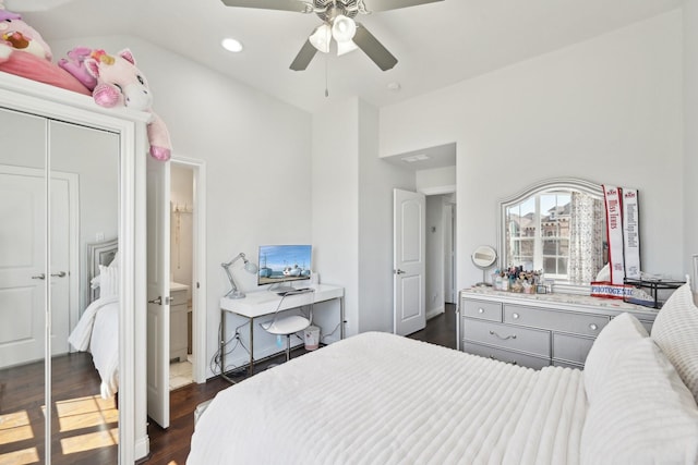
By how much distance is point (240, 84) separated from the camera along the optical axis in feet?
10.2

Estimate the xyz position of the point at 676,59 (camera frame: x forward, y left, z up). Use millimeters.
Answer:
(2170, -2387, 1263)

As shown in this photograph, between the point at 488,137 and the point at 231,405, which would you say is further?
the point at 488,137

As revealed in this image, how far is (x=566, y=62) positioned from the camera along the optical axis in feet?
8.49

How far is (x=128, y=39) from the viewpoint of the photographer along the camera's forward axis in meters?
2.33

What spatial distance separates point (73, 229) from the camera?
5.10ft

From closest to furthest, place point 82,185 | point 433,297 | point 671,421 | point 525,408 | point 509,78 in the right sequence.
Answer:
point 671,421 → point 525,408 → point 82,185 → point 509,78 → point 433,297

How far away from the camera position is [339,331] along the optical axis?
11.9ft

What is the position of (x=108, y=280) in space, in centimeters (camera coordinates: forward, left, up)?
(167, 135, -27)

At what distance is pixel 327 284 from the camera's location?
3691 millimetres

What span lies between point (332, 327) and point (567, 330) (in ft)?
7.91

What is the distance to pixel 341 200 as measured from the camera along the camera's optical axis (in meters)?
3.61

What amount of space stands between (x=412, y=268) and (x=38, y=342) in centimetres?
360

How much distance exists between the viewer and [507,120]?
288cm

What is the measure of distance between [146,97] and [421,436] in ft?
7.13

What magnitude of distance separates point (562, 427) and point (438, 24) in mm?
2569

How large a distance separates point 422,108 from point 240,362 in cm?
343

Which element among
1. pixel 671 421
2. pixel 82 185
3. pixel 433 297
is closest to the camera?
pixel 671 421

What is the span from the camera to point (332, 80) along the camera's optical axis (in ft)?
10.2

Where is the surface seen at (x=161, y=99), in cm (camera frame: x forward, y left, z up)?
(253, 159, 113)

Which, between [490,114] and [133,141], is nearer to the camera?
[133,141]

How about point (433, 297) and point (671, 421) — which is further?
point (433, 297)

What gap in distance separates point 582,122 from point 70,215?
12.0 feet
